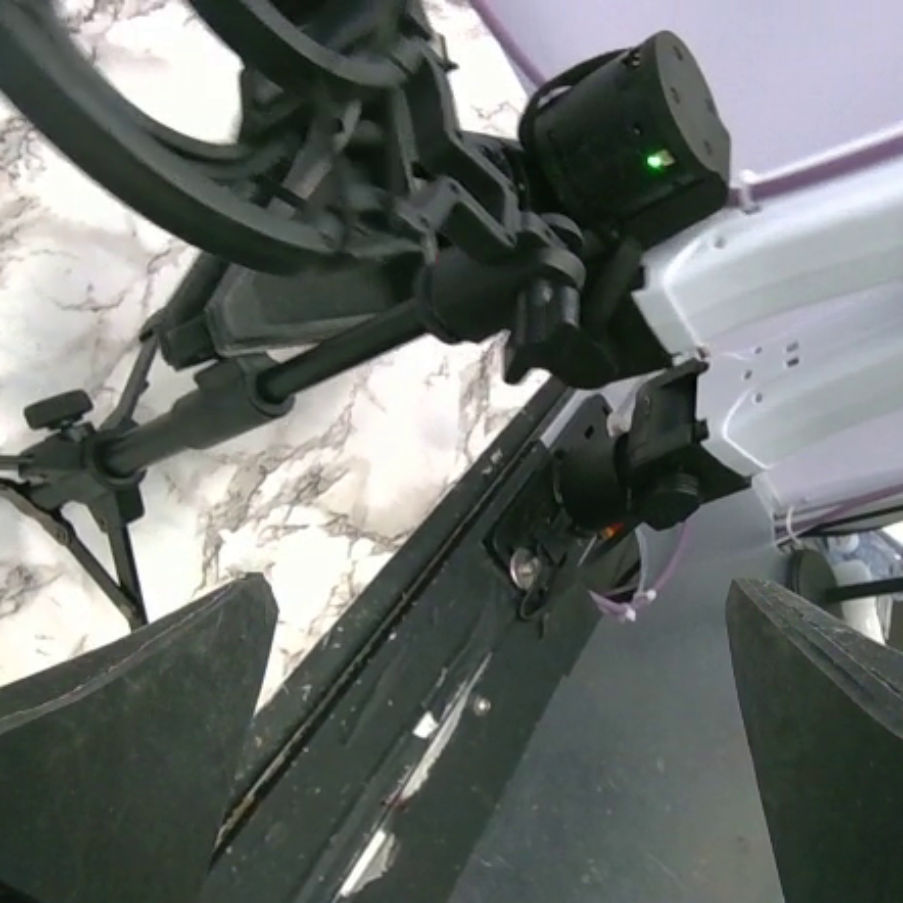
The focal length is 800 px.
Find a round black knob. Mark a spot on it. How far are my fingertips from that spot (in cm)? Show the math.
Where the fingertips would meet: at (504, 601), depth ≈ 14.9 cm
Round black knob: at (64, 409), depth ≈ 29.0 cm
Forward = object depth - fingertip depth = 29.0 - 14.9 = 14.1 cm
Right of the fingertips ≈ -16.7 cm
Down from the fingertips ≈ -5.2 cm
Straight-line distance = √(forward² + right² + down²) = √(14.1² + (-16.7)² + (-5.2)²) = 22.5 cm
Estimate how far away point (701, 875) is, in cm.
61.7
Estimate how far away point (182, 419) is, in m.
0.270
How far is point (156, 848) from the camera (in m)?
0.102
